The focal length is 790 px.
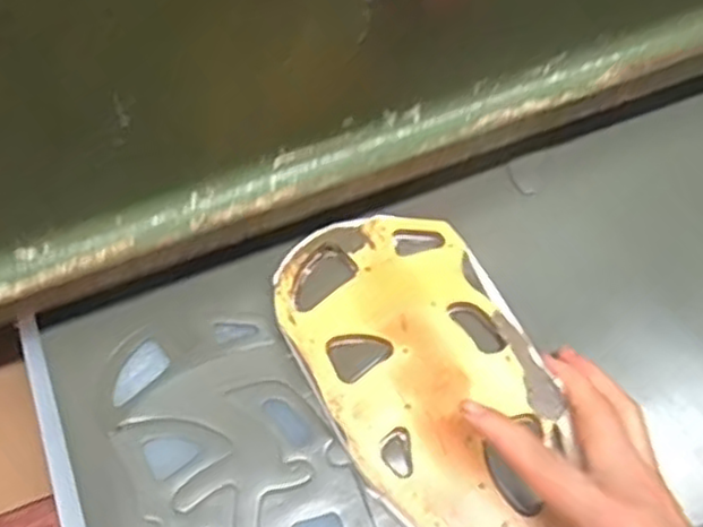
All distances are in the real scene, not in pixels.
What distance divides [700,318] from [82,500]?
0.332 metres

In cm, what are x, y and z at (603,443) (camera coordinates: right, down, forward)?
(11.3, 8.1, 35.3)

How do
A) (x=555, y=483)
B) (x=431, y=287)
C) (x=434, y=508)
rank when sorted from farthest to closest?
(x=431, y=287), (x=434, y=508), (x=555, y=483)

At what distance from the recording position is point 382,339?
395 mm

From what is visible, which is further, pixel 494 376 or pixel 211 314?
pixel 211 314

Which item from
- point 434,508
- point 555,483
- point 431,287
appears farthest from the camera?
point 431,287

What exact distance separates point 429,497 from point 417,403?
4.5 centimetres

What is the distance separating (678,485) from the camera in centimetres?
38.7

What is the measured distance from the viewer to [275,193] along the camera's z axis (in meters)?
0.392

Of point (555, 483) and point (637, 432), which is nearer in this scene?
point (555, 483)

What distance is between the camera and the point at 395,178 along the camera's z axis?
16.05 inches

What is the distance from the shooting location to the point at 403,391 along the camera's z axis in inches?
15.12

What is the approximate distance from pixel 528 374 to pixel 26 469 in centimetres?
28.0

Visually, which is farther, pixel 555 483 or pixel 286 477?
pixel 286 477

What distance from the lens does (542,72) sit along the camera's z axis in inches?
16.08

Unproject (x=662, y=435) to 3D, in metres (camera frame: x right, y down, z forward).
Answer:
(0.156, 0.086, 0.394)

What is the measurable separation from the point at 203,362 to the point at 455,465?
0.470 feet

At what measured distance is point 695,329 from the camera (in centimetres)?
41.7

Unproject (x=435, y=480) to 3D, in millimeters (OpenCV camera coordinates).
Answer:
(39, 101, 367)

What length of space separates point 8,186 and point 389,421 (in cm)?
20.2

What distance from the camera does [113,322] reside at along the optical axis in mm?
430

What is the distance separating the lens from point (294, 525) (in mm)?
385
